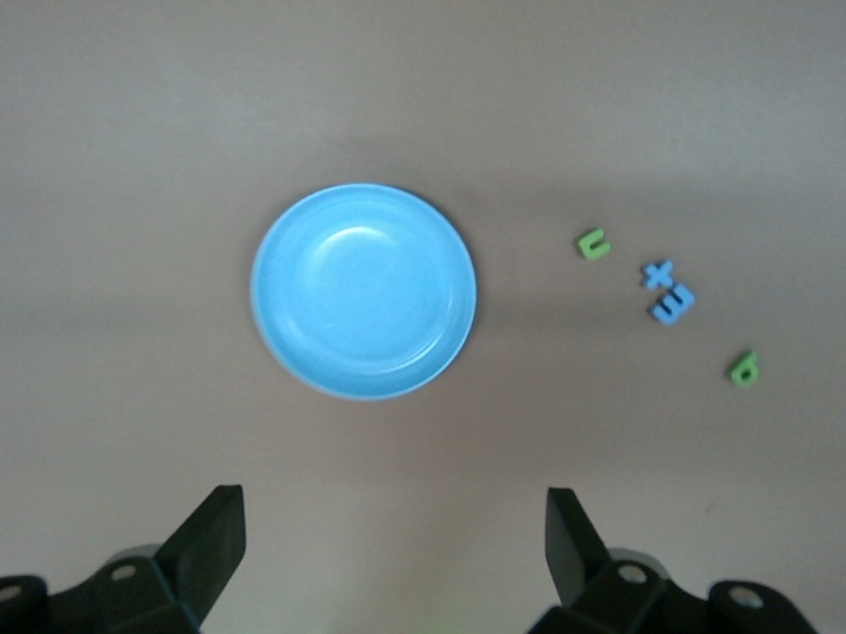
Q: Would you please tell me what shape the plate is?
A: The plate is round.
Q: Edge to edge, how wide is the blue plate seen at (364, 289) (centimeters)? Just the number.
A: 20.1
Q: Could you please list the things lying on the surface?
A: A blue plate, two green letters and two blue letters.
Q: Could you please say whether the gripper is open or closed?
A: It is open.
